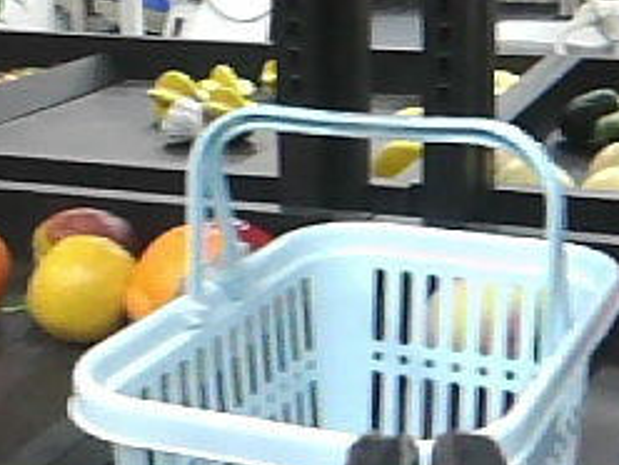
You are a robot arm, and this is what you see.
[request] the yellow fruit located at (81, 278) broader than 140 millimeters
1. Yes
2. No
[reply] 2
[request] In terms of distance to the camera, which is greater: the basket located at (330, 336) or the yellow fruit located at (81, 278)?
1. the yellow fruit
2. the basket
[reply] 1
